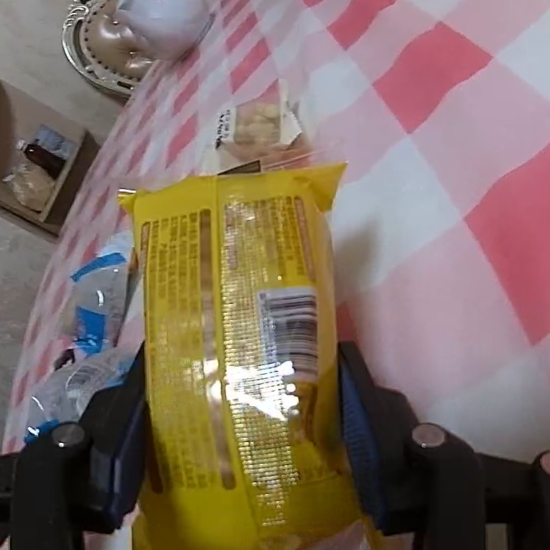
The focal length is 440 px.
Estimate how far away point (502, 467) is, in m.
0.07
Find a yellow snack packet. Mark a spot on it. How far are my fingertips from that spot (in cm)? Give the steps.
Where the fingertips would meet: pixel (253, 364), depth ≈ 12.9 cm
Yellow snack packet: pixel (245, 477), depth ≈ 9.5 cm
Forward = object depth - fingertip depth = 9.5 - 12.9 = -3.4 cm
Right of the fingertips ≈ -0.2 cm
Down from the fingertips ≈ 1.9 cm
Distance = √(forward² + right² + down²) = √((-3.4)² + (-0.2)² + 1.9²) = 3.9 cm
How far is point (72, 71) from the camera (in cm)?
133.8
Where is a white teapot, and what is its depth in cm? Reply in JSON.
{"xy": [165, 19], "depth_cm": 61.7}
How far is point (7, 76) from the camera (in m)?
1.25
